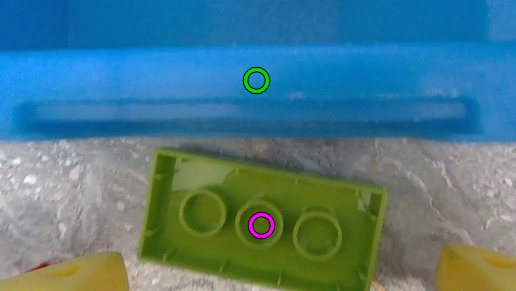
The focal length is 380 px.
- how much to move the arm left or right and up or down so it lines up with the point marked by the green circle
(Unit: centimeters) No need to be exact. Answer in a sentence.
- Slide 0 cm to the left and 5 cm up.
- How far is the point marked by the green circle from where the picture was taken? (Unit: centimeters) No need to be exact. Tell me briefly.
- About 6 cm from the camera.
